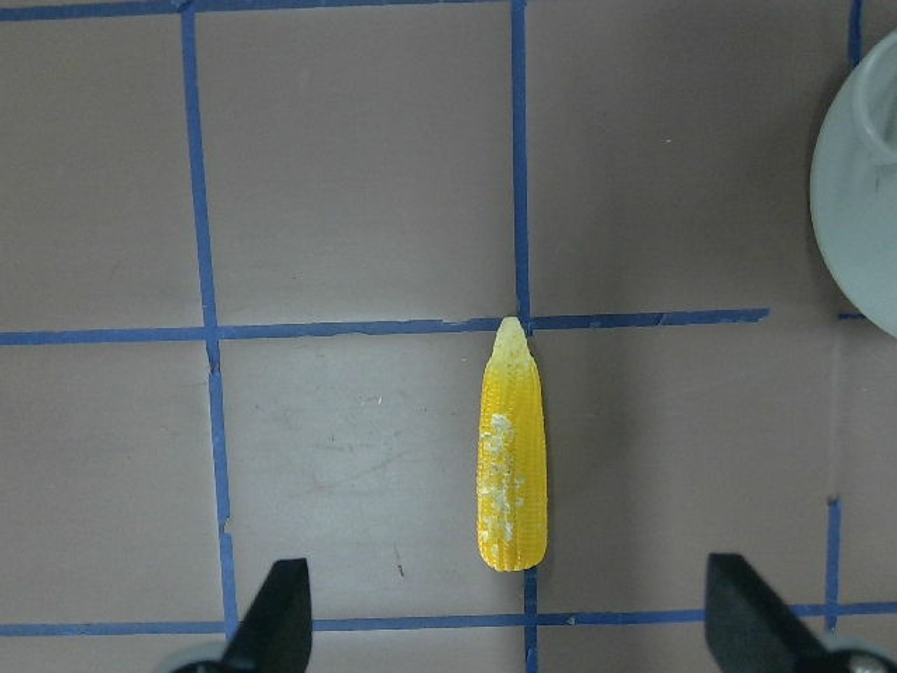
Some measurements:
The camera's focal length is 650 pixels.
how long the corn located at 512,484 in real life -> 18.6 cm.
